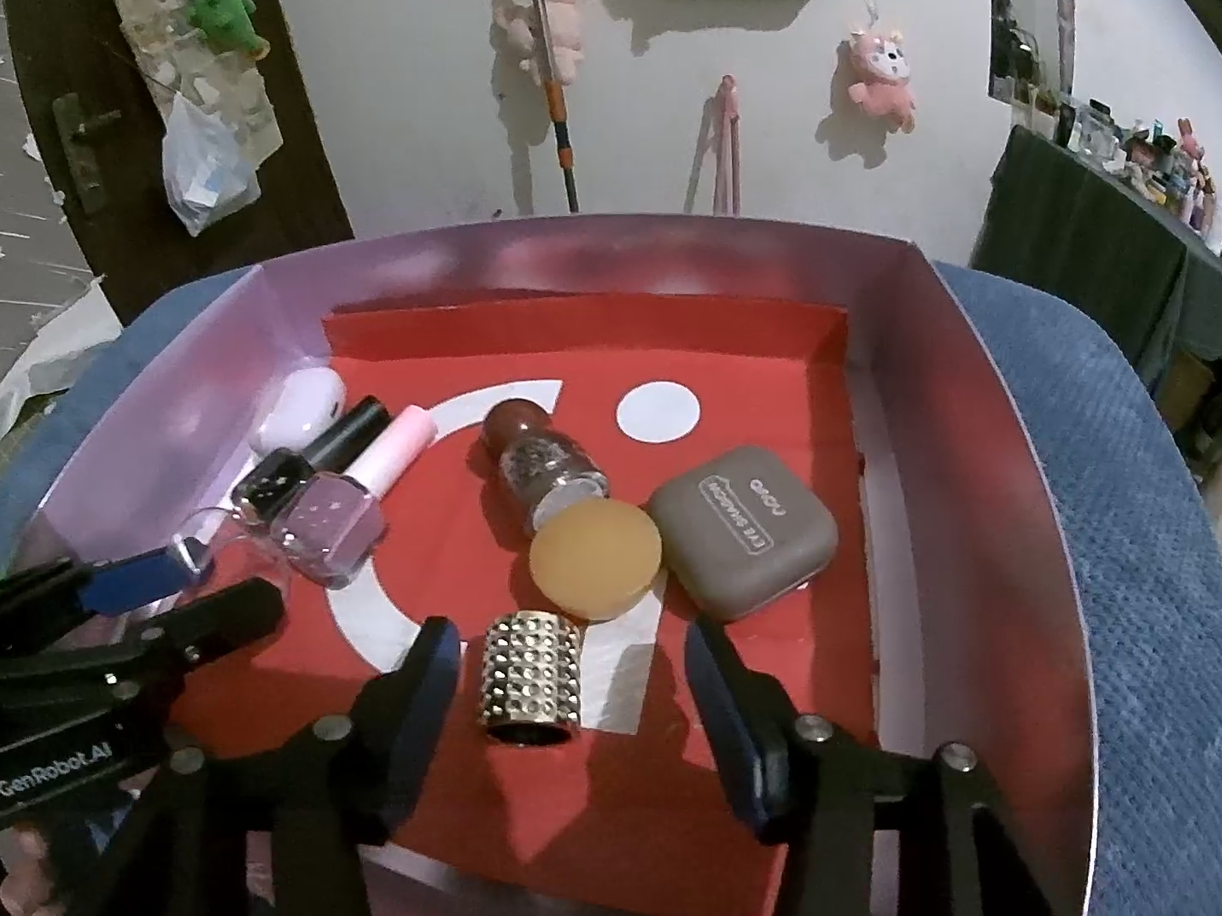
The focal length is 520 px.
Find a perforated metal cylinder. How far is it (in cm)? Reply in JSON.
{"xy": [528, 701], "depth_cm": 11.5}
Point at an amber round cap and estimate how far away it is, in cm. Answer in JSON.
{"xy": [594, 558], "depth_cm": 14.6}
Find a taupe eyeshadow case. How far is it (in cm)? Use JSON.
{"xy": [746, 532], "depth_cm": 14.0}
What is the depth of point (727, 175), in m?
1.05
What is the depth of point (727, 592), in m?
0.13
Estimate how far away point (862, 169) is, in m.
0.96
